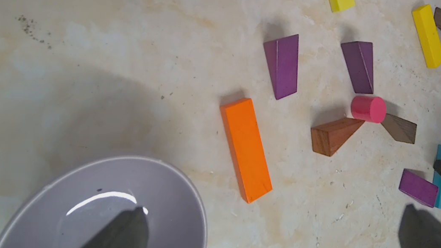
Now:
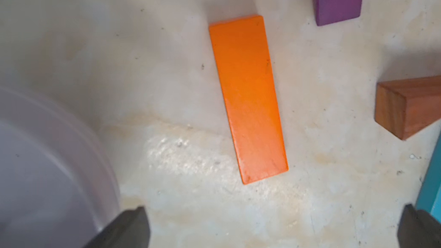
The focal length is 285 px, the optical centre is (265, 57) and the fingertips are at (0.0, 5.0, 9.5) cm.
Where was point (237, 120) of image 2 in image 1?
[242, 162]
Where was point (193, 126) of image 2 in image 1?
[213, 172]
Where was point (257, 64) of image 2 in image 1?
[251, 126]
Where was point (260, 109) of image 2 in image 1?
[254, 153]
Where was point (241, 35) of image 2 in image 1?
[241, 110]
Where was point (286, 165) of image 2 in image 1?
[271, 187]
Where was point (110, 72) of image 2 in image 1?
[164, 144]
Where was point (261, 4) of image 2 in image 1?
[246, 92]
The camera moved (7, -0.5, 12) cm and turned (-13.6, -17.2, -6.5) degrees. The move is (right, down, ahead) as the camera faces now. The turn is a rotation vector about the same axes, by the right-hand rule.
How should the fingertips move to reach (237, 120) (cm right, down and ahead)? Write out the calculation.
Match in image 1: (242, 162)
Lens distortion: small
With the camera's turn undone = (242, 162) rotated by (13.6, 17.2, 6.5) degrees = (320, 93)
Shift in x = 320 - 237 = 83 px
Pixels from centre = 320 - 265 = 55 px
Depth = (focal length * move right - pixels from centre * move ahead) / shift = (285 * 7 - 55 * 12) / 83 = (1995 - 660) / 83 = 1335 / 83 = 16.1 cm
Right of the camera ~ -1.6 cm
Down from the camera ~ 3.4 cm
Offset = (right, down, depth) - fingertips = (-1.6, 3.4, 16.1) - (0.0, 5.0, 9.5) = (-1.6, -1.6, 6.6) cm
Between the fingers? no
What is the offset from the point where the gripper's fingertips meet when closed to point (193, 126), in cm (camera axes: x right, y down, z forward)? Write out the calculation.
Match in image 1: (213, 172)
Lens distortion: small
With the camera's turn undone = (213, 172) rotated by (13.6, 17.2, 6.5) degrees = (292, 96)
Shift in x = 292 - 193 = 99 px
Pixels from centre = 292 - 265 = 27 px
Depth = (focal length * move right - pixels from centre * move ahead) / shift = (285 * 7 - 27 * 12) / 99 = (1995 - 324) / 99 = 1671 / 99 = 16.9 cm
Right of the camera ~ -4.3 cm
Down from the camera ~ 3.8 cm
Offset = (right, down, depth) - fingertips = (-4.3, 3.8, 16.9) - (0.0, 5.0, 9.5) = (-4.3, -1.2, 7.4) cm
Between the fingers? no
